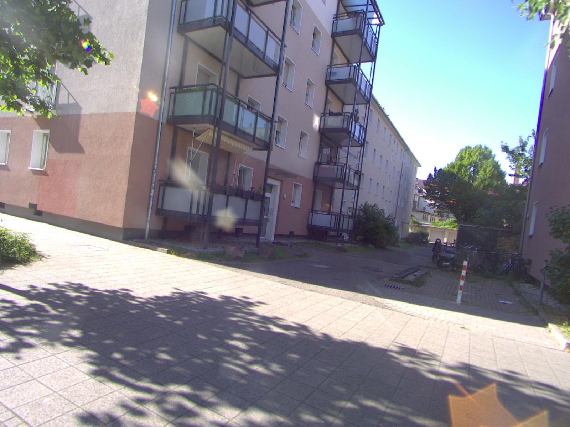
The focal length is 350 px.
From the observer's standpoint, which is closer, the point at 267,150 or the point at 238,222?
the point at 238,222

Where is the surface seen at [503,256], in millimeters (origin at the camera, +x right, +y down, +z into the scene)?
(11246, 2163, 18742)

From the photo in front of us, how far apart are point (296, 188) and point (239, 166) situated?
622 centimetres

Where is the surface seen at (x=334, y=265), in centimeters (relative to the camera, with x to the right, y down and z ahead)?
(169, 175, 1222)

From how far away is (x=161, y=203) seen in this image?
35.9ft

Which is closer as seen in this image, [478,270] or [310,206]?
[478,270]

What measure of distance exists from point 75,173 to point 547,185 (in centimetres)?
1615

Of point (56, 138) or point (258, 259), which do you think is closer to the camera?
point (258, 259)

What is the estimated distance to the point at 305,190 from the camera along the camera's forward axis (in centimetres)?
2075

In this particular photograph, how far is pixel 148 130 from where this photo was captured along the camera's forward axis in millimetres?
10417

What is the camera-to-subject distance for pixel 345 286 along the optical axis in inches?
331

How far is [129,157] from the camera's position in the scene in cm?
998

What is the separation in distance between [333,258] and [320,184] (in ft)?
28.8

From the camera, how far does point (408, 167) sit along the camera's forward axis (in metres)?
51.2

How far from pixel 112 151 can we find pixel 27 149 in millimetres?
5029

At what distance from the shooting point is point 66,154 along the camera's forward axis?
11.5 metres

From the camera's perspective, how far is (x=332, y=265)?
40.3 feet

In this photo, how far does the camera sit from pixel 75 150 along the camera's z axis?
1132 cm

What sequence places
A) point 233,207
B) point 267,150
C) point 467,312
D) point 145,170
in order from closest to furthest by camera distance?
1. point 467,312
2. point 145,170
3. point 233,207
4. point 267,150

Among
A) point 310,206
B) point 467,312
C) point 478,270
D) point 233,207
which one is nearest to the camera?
point 467,312

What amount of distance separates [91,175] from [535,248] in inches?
614

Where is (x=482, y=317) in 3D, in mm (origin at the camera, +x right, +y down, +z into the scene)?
(3794, 1937, 6937)

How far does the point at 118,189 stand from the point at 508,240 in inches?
694
